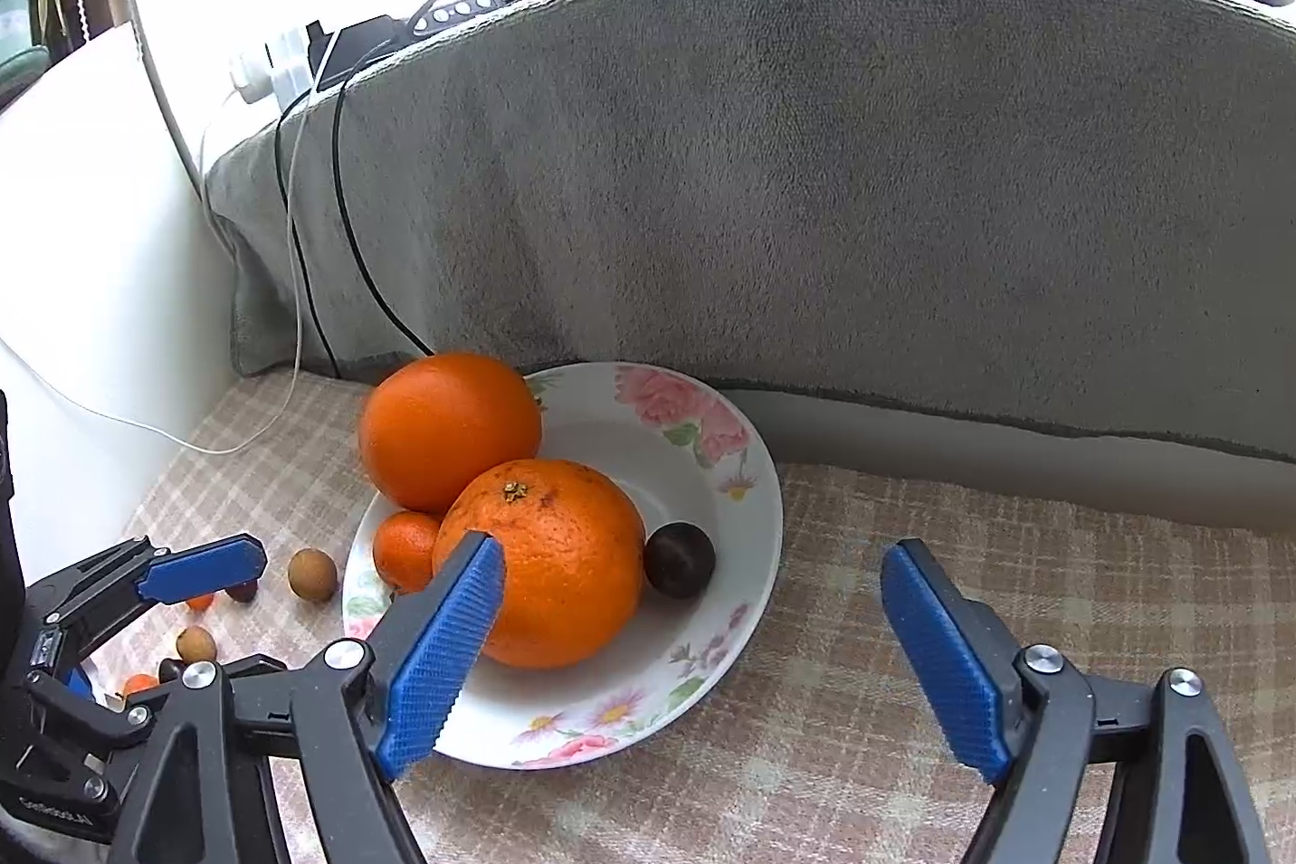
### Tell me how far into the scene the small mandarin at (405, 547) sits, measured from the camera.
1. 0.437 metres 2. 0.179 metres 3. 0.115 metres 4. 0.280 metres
2

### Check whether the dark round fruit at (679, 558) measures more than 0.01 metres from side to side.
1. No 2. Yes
2

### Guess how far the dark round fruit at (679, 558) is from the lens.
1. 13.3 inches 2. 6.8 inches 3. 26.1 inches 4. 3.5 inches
2

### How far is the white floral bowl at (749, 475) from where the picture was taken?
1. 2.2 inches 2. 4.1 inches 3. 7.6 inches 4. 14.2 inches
3

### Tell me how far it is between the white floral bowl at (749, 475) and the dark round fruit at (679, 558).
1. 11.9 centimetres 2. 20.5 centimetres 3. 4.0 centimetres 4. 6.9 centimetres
3

